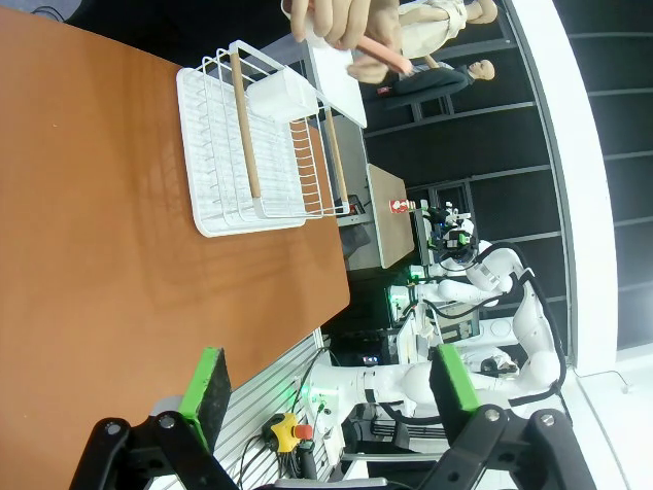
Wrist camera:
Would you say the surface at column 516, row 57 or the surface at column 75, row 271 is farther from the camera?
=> surface at column 516, row 57
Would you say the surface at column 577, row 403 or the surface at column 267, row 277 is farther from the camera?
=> surface at column 577, row 403
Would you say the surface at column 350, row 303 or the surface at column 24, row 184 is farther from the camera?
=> surface at column 350, row 303
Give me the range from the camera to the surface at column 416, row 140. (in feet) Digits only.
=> 15.5
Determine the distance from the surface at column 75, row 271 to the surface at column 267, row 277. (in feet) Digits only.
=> 1.5
